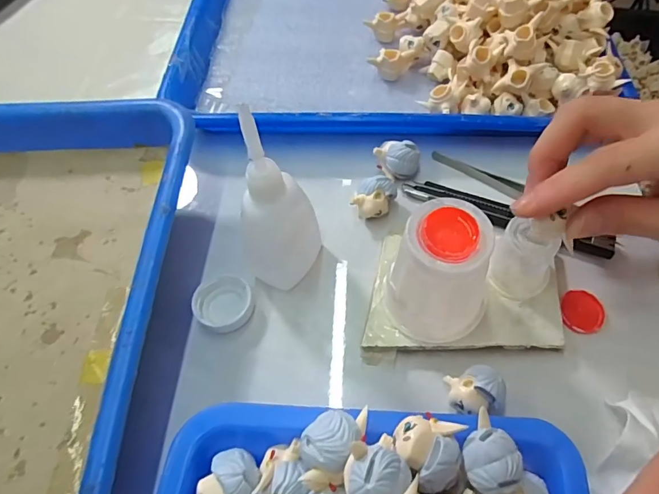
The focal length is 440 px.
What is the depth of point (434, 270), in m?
0.197
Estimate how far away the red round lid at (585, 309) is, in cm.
25.1
